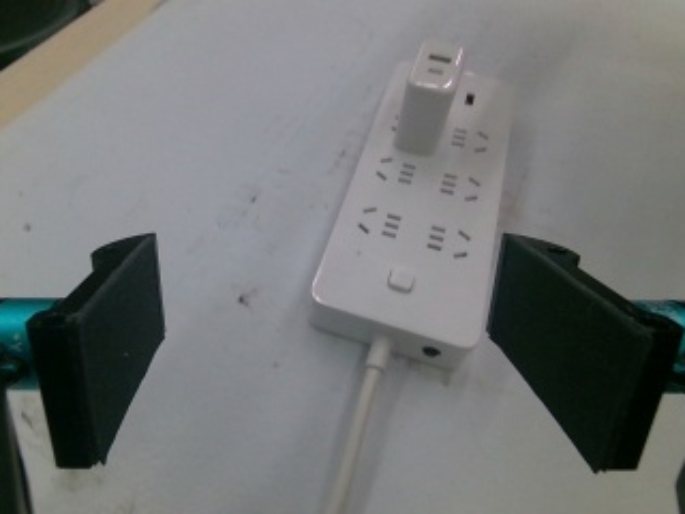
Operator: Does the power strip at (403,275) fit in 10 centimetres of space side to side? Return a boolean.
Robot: True
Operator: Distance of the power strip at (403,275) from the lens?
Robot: The camera is 24.1 centimetres from the power strip at (403,275).
